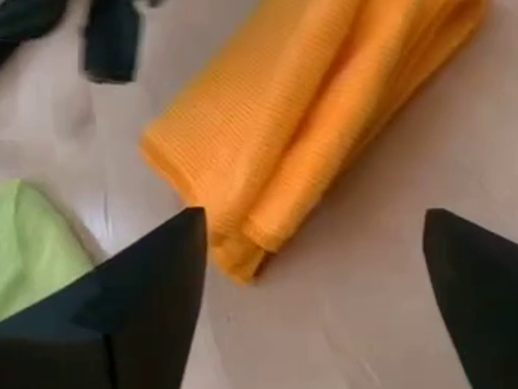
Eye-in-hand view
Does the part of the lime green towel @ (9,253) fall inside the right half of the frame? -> no
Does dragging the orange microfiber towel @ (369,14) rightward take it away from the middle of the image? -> yes
